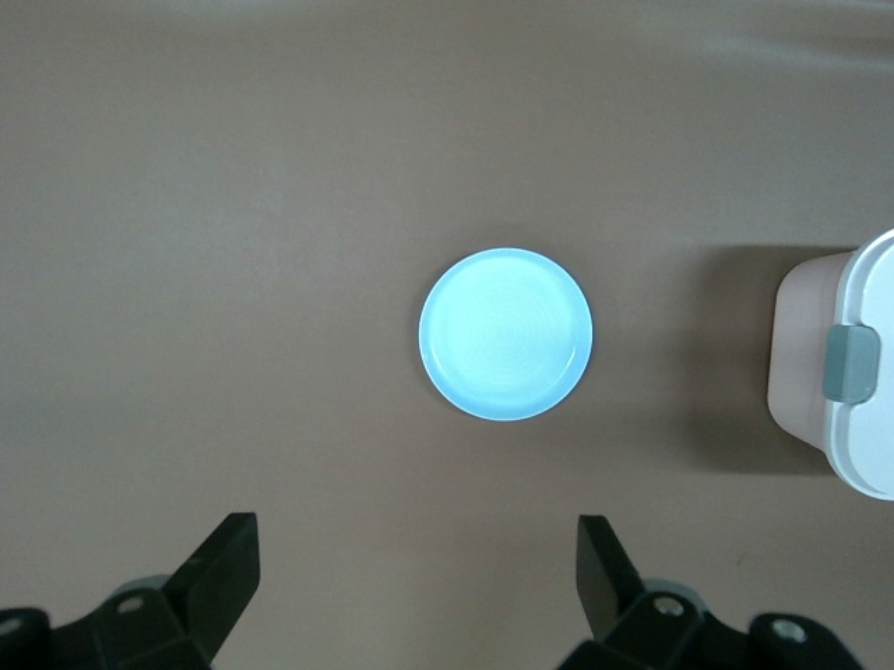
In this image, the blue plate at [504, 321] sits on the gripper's right.
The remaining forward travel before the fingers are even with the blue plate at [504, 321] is 43.6 centimetres.
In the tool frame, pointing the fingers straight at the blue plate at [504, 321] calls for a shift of 6.8 centimetres to the right and 4.5 centimetres up.
